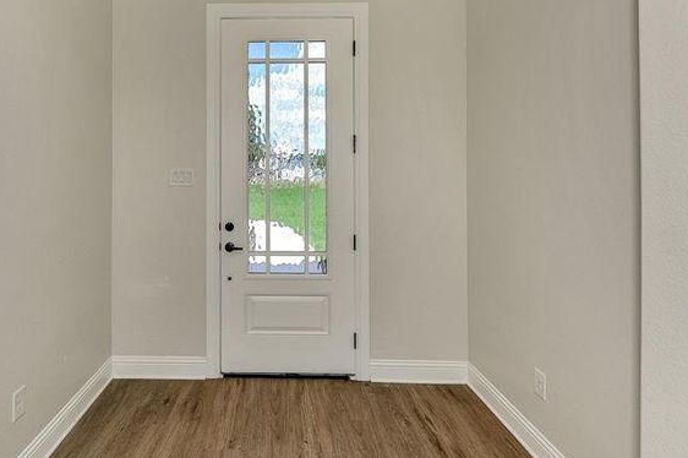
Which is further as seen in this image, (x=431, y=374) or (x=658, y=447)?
(x=431, y=374)

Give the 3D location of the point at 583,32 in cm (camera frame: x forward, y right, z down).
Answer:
(189, 91, -78)

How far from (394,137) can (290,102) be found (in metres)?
0.70

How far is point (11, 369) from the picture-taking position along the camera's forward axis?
169cm

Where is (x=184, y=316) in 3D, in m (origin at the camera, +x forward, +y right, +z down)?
(2.82, -1.03, 0.55)

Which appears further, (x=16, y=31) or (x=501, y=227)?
(x=501, y=227)

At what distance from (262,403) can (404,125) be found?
73.3 inches

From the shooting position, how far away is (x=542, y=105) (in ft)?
7.14

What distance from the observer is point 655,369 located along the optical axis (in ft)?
4.71

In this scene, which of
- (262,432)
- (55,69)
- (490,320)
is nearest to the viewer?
(55,69)

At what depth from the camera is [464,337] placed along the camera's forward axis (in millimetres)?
3078

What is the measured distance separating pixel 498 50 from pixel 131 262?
2.48 m

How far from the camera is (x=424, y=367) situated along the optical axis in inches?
119

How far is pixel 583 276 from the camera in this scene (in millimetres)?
1957

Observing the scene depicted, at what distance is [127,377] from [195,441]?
88 cm

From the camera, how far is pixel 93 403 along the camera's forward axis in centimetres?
246

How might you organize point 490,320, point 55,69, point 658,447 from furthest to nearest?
1. point 490,320
2. point 55,69
3. point 658,447

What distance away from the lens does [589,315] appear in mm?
1930

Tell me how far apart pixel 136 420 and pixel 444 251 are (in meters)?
2.03

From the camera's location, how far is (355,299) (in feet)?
9.77

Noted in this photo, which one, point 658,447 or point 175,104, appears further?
point 175,104

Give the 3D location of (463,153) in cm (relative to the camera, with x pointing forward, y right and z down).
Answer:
(299, 72, -49)

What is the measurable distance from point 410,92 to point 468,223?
0.90 metres
